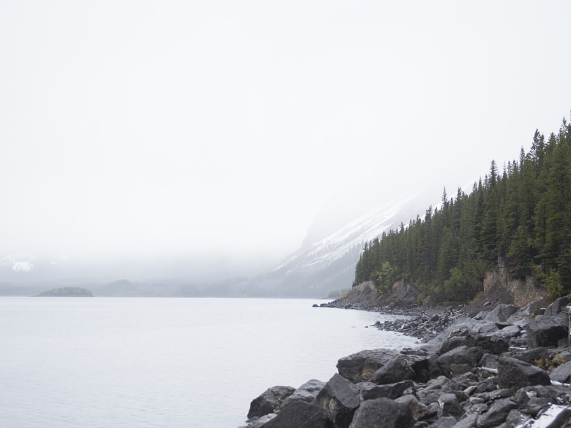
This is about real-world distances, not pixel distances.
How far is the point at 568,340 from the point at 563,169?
5642 centimetres

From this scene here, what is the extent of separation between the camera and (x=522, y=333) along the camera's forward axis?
35.3 m

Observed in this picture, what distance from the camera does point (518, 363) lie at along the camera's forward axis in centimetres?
1781

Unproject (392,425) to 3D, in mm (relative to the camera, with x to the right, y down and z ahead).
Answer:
(3087, 6148, 15913)

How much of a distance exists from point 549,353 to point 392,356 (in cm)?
694

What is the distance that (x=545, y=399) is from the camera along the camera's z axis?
14382 millimetres

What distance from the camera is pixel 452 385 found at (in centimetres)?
2234

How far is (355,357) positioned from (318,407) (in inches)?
345

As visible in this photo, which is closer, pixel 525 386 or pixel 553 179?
pixel 525 386

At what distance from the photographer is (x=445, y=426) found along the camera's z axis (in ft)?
55.1

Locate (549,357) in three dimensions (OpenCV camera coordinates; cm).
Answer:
(1082, 590, 2276)

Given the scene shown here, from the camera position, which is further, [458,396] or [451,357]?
[451,357]

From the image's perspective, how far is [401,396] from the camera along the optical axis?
20.9 meters

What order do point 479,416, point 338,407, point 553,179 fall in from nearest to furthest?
point 479,416, point 338,407, point 553,179

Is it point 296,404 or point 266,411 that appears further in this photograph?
point 266,411

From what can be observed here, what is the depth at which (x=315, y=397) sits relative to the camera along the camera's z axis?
21.5 metres

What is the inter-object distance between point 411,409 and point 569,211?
59382mm

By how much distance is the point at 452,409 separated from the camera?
60.7ft

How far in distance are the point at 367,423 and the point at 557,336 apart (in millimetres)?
14634

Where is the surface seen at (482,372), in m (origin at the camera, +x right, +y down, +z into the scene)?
(8.39, 6.78, 23.53)

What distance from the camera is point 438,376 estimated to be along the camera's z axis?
25793 millimetres

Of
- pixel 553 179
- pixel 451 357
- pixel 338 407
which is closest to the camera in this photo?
pixel 338 407

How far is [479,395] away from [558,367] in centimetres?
344
